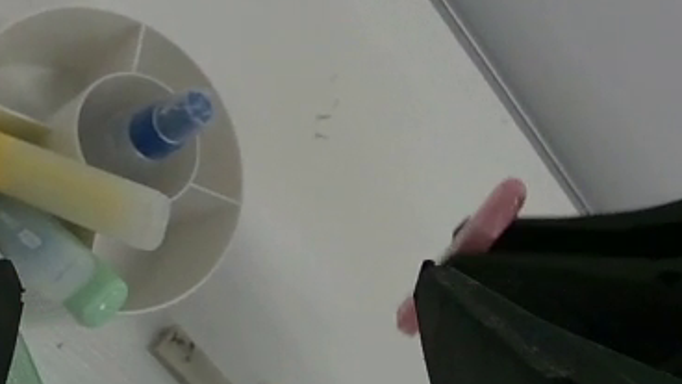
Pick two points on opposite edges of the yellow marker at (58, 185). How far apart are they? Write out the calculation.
Real size ≈ 2.3 cm
Opposite edges: (48, 212), (69, 158)
Apparent size = √((69 − 48)² + (212 − 158)²) = 58 px
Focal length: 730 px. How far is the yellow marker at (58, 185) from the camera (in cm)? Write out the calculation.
Depth = focal length × real size / apparent size = 730 × 2.3 / 58 = 28.9 cm
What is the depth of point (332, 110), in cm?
57.0
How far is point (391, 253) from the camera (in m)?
0.570
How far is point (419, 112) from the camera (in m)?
0.636
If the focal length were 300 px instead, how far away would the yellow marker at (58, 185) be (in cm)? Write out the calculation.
Depth = focal length × real size / apparent size = 300 × 2.3 / 58 = 11.9 cm
